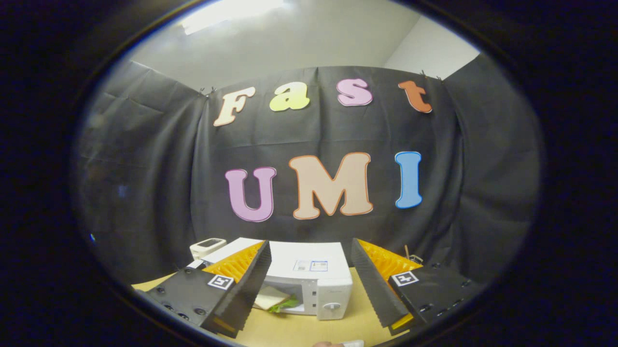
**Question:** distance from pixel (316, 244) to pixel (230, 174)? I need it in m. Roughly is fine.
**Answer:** Best guess: 0.56 m.

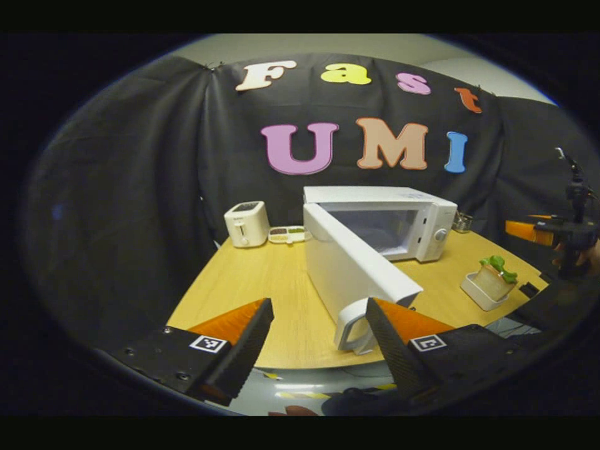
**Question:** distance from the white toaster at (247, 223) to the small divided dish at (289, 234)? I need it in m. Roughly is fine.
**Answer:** Best guess: 0.20 m.

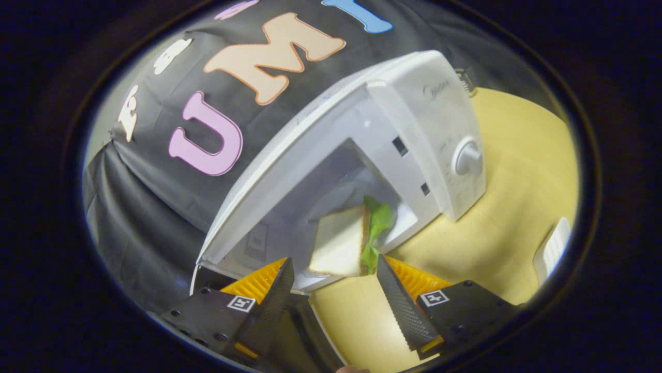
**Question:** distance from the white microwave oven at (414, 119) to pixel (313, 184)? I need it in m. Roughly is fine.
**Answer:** Best guess: 0.32 m.

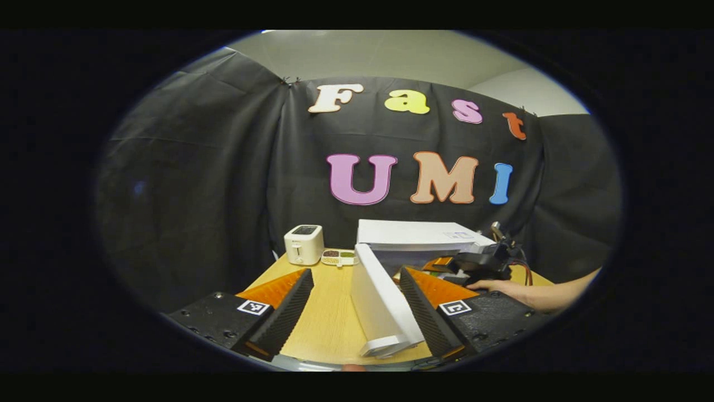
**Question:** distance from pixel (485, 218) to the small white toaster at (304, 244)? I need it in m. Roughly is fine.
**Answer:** Best guess: 0.88 m.

